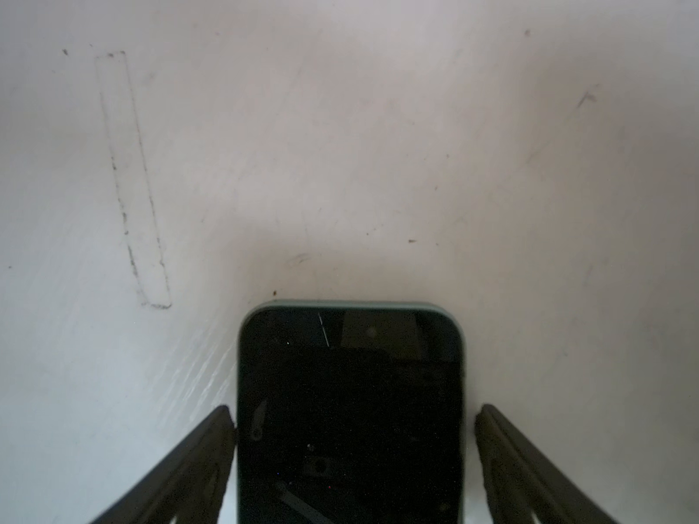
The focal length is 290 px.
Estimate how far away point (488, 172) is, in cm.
9.9
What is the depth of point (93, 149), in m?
0.104
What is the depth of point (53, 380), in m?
0.102
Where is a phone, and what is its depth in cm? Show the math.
Pixel: (352, 374)
Edge pixels: (237, 412), (462, 412)
Apparent size = 462 - 237 = 225 px
Real size ~ 7.4 cm
Depth = focal length * real size / apparent size = 290 * 7.4 / 225 = 9.5 cm
